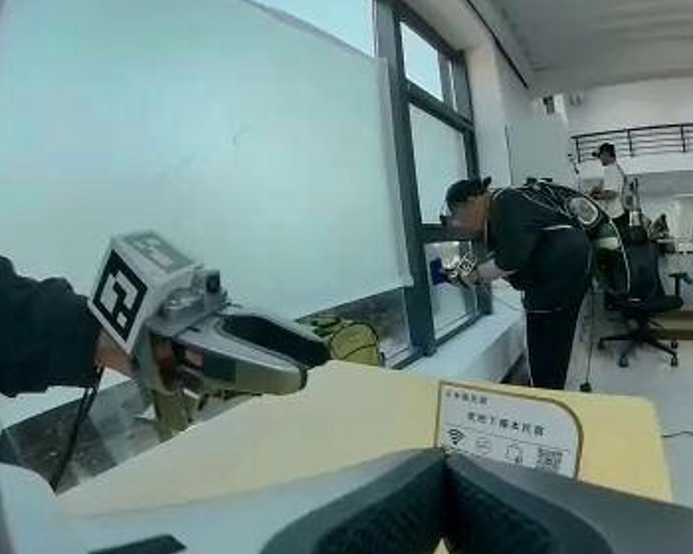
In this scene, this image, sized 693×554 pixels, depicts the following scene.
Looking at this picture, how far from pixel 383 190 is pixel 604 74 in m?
2.920

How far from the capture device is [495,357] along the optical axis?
1533 mm

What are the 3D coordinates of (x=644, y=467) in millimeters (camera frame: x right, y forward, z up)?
(262, 150, -181)

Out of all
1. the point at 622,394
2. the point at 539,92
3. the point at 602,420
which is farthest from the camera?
the point at 539,92

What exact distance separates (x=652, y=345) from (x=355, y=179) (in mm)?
2288

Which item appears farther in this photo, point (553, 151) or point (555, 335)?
point (553, 151)

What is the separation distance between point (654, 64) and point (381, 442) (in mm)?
3877

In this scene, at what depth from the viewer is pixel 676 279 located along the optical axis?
1.279 metres

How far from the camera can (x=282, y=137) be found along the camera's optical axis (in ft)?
3.728

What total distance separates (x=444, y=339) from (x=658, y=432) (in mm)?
1527

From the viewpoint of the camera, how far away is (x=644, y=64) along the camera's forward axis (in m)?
1.663

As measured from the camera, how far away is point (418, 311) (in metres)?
1.533

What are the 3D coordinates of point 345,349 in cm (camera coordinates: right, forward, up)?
(-0.8, 94.1, -22.5)

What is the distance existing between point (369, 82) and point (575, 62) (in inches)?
102.84

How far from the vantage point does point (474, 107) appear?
2.054 meters

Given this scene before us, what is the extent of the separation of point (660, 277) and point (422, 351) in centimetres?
210.2

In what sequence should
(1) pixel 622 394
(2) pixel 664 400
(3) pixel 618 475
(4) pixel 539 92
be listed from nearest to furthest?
(3) pixel 618 475
(2) pixel 664 400
(1) pixel 622 394
(4) pixel 539 92

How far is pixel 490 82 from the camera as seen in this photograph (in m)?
1.943

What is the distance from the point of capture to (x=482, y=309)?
2.152 metres

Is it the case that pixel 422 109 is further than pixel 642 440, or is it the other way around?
pixel 422 109

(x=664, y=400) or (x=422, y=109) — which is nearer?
(x=664, y=400)

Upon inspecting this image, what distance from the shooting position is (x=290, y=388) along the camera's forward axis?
231 millimetres

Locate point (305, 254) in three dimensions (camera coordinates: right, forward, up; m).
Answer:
(-0.156, 1.196, 0.087)
